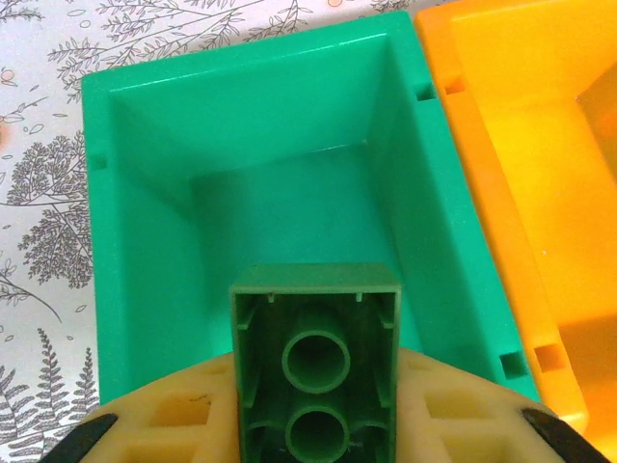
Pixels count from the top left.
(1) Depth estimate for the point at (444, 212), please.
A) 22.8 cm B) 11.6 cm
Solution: B)
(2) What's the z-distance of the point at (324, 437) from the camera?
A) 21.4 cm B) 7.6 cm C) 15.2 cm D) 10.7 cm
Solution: B)
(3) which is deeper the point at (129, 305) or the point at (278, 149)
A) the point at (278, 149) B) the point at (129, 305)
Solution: A)
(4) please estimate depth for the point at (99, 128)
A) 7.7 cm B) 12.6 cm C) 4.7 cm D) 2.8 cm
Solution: B)
